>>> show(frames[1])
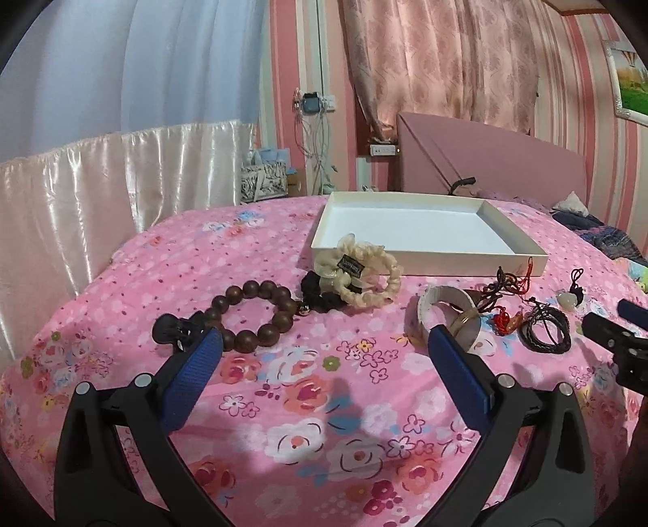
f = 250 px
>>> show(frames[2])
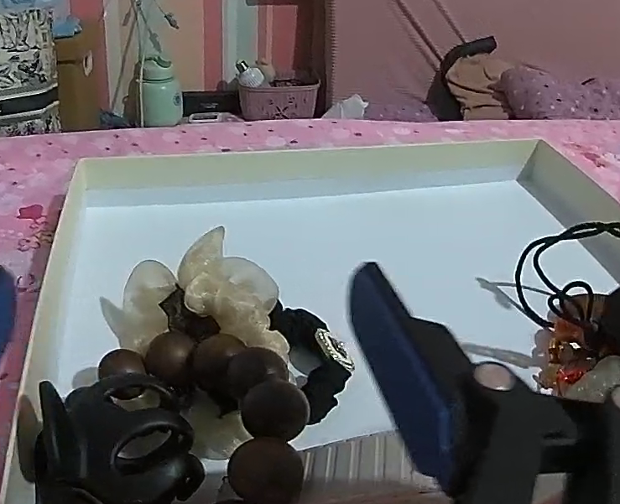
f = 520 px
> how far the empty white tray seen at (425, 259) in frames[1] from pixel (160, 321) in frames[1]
about 0.264 m
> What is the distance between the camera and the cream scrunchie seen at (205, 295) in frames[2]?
about 0.182 m
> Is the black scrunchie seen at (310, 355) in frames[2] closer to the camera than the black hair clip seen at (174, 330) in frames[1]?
no
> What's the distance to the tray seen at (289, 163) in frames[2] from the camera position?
about 0.317 m
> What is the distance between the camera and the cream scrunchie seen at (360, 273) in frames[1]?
about 0.249 m
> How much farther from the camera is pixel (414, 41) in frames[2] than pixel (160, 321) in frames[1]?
1.025 m
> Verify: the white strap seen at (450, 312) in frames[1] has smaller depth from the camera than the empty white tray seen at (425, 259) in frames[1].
yes
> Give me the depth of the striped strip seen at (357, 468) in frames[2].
about 0.130 m
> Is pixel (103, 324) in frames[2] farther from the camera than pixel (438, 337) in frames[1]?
yes
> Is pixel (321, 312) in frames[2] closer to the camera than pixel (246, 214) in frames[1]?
yes
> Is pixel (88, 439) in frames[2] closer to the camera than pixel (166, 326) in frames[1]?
yes
